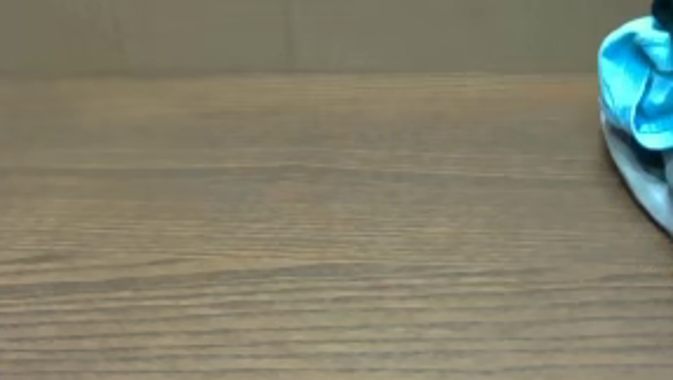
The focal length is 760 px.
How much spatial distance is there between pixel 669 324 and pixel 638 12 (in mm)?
307

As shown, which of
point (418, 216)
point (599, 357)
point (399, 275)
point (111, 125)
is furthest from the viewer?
point (111, 125)

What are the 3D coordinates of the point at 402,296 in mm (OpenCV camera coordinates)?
(33, 53, 393)

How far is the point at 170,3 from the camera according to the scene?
0.618 metres

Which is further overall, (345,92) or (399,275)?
(345,92)

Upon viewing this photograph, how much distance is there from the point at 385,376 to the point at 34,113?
39.2cm

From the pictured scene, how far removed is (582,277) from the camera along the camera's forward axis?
397 millimetres

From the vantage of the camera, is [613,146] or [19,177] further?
[19,177]

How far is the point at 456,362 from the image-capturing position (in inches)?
13.95

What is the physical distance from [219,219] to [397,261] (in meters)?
0.114

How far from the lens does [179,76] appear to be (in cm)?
64.8

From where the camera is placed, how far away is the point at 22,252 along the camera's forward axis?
0.446 metres

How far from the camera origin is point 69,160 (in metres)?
0.533

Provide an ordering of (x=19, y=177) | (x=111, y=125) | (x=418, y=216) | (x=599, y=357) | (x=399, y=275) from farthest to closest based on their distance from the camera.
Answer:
(x=111, y=125) > (x=19, y=177) > (x=418, y=216) > (x=399, y=275) > (x=599, y=357)

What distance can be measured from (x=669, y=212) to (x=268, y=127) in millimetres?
278

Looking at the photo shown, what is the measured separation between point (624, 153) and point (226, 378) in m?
0.262

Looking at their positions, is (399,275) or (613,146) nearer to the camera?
(399,275)

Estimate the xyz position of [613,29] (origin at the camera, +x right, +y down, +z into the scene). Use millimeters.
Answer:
(220, -128, 591)

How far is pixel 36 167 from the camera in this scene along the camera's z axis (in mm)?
529

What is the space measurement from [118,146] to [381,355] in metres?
0.280

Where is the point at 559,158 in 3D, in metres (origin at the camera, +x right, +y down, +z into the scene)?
(0.146, -0.021, 0.498)

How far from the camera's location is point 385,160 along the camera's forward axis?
50.8 cm

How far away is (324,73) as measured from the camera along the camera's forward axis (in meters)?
0.636
